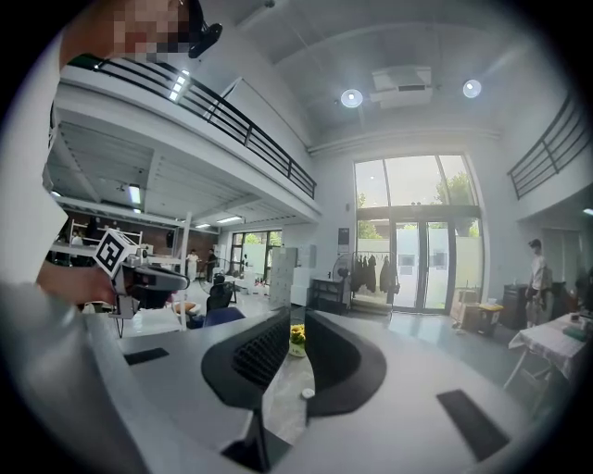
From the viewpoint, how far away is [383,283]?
2.999 metres

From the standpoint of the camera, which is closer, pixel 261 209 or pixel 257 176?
pixel 257 176

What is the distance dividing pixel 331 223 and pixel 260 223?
2735mm

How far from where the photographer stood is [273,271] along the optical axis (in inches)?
168.20

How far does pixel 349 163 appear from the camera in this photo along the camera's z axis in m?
3.858

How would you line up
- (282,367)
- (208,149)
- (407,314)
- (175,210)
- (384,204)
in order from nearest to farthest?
(282,367)
(208,149)
(407,314)
(384,204)
(175,210)

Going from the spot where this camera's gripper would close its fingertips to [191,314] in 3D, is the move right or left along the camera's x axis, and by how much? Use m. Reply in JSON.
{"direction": "left", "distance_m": 1.475}

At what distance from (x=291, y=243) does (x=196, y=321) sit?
3.450 meters

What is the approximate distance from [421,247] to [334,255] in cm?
235.4

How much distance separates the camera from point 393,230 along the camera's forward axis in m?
3.284

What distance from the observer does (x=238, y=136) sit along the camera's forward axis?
80.59 inches

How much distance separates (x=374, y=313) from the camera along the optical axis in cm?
301.4

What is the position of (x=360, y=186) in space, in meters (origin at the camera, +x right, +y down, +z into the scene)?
(1.962, -1.687, 3.847)

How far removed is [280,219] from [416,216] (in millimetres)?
4173

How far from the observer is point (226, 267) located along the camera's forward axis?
577.4 cm

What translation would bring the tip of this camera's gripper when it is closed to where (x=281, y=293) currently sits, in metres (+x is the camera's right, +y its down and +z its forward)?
(-0.452, 1.492, 3.921)

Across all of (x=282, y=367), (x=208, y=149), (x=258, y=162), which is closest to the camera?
(x=282, y=367)

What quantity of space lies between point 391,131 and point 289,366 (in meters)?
5.117

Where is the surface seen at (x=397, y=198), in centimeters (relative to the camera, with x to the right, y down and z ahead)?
(282.5, -120.6, 327.5)

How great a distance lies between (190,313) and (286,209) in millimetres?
2695

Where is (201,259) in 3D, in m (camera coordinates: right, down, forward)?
(-4.109, 0.775, 5.313)

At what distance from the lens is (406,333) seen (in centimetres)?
191.9

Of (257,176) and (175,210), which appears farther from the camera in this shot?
(175,210)

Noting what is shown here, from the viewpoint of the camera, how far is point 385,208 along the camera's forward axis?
3430 millimetres

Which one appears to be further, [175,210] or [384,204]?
[175,210]

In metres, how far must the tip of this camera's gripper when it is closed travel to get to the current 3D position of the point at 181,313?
1.931

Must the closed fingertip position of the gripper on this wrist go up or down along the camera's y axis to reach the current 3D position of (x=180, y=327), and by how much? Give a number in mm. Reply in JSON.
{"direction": "down", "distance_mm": 963}
